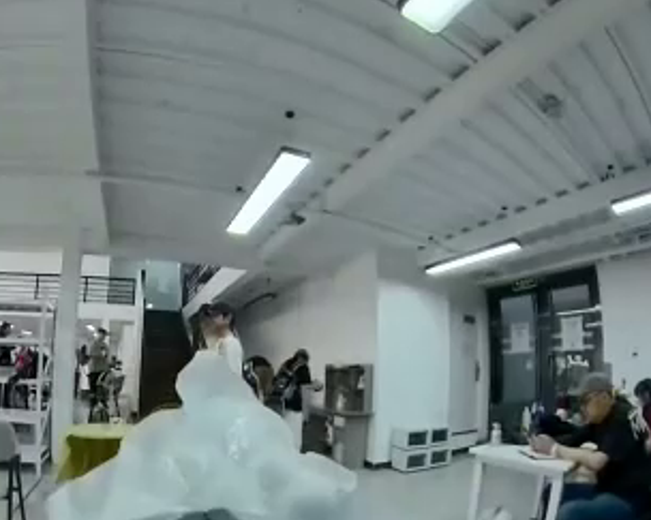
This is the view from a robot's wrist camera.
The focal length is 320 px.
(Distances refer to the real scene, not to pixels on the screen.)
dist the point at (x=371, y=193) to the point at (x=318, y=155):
3 ft
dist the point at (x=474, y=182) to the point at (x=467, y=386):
10 ft
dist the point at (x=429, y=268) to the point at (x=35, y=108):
14 ft
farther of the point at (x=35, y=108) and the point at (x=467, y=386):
the point at (x=467, y=386)
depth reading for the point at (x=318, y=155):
9 ft
